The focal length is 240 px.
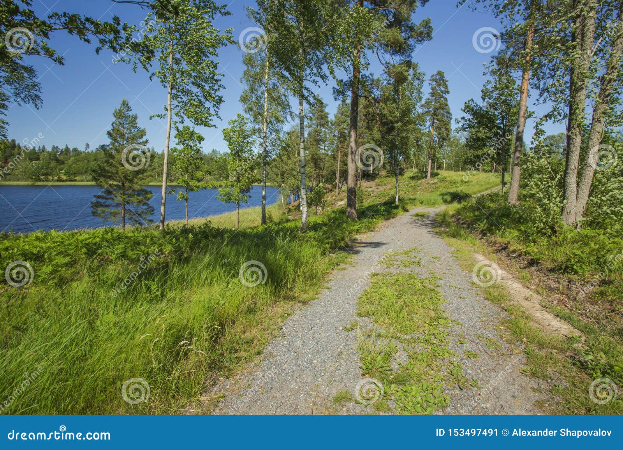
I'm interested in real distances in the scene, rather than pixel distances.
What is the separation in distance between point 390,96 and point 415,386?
14.4 metres

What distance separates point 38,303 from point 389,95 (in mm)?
15129

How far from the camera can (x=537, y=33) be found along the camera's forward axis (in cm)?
737

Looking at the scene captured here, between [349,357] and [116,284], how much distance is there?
3.86m

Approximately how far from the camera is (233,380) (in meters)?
2.96

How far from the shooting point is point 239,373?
121 inches

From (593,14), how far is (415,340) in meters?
9.13

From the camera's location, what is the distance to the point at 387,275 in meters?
6.49

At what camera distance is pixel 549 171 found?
7238 millimetres

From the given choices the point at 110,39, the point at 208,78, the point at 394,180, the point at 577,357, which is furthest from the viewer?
the point at 394,180

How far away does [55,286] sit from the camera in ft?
12.4

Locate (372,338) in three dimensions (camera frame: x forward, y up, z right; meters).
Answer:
(3.75, -1.77, 0.95)

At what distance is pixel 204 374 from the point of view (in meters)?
2.92

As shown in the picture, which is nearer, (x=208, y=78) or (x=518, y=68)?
(x=518, y=68)

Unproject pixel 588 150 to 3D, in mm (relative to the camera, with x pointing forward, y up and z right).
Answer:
(6297, 1969, 7277)

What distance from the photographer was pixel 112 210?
22.4m

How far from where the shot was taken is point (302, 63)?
8.16m

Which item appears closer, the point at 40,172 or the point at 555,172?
the point at 555,172

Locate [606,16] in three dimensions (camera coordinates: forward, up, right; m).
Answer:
(6.17, 5.36, 7.60)

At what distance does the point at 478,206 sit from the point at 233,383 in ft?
55.3

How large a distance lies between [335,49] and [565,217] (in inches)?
343

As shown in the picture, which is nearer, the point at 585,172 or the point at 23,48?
the point at 23,48

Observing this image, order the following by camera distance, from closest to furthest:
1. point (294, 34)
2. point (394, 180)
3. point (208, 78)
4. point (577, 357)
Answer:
point (577, 357)
point (294, 34)
point (208, 78)
point (394, 180)
